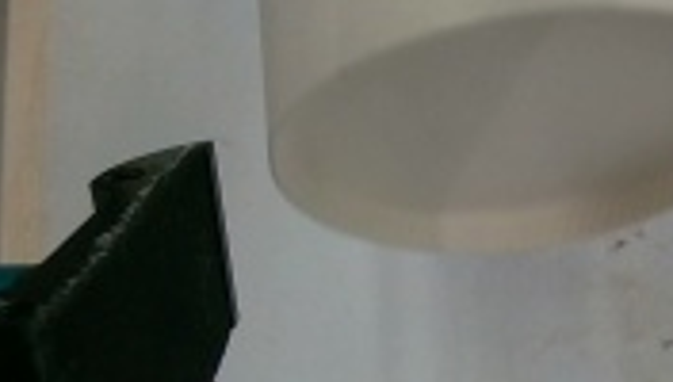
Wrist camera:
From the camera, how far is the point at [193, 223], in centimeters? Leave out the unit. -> 9.9
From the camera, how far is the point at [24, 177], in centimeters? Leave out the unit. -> 22.5
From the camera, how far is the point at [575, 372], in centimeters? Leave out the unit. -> 19.5
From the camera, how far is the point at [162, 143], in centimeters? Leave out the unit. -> 22.3
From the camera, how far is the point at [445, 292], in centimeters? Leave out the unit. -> 20.4
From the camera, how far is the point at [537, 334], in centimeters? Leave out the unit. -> 19.9
